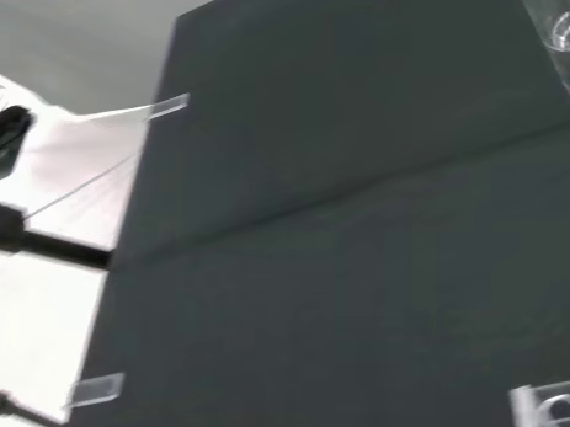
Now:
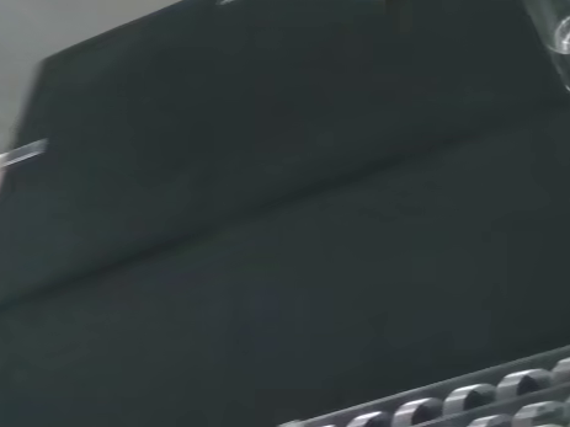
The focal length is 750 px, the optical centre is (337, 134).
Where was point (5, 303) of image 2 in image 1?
[162, 250]
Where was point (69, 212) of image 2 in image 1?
[219, 162]
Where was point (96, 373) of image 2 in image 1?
[262, 320]
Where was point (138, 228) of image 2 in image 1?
[292, 178]
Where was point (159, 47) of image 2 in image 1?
out of view
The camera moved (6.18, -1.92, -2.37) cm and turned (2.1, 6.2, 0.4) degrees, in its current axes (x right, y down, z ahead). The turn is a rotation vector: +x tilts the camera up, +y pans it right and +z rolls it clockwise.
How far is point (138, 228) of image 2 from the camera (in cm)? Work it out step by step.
Match in image 1: (292, 178)
Lens distortion: small
With the camera's turn undone = (292, 178) rotated by (-2.1, -6.2, -0.4) degrees = (210, 207)
Parallax in x = 210 - 138 = 72 px
Pixels from centre = 210 - 337 = -127 px
Depth = (focal length * move right - pixels from centre * move ahead) / parallax = (750 * 6.18 - (-127) * (-2.37)) / 72 = (4635 - 300.99) / 72 = 4334.01 / 72 = 60.2 cm
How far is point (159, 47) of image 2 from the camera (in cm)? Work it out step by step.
Match in image 1: out of view, so can't triangulate
Depth by eye: about 77.8 cm
